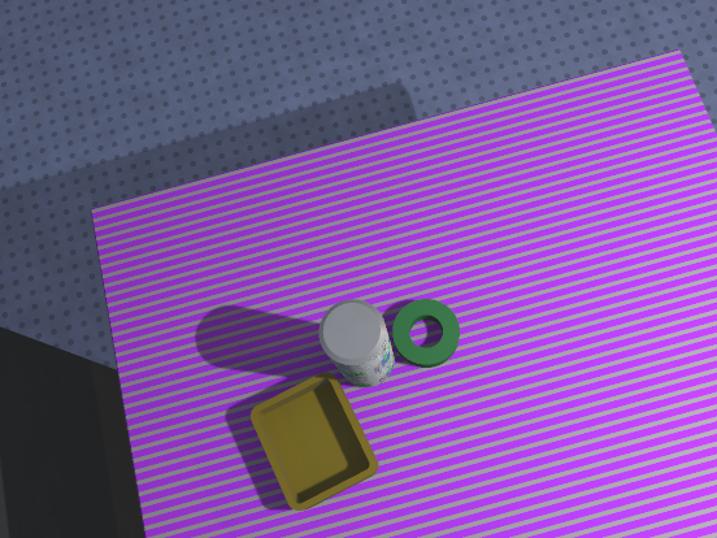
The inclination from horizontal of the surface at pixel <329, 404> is 0°.
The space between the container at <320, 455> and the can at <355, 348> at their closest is 0.3 inches.
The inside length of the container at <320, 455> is 3.6 inches.
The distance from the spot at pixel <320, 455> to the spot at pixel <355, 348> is 6.1 inches.
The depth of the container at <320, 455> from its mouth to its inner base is 1.0 inches.
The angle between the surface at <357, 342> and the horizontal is 0°.
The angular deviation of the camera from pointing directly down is 19°.
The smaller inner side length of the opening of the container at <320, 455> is 2.9 inches.
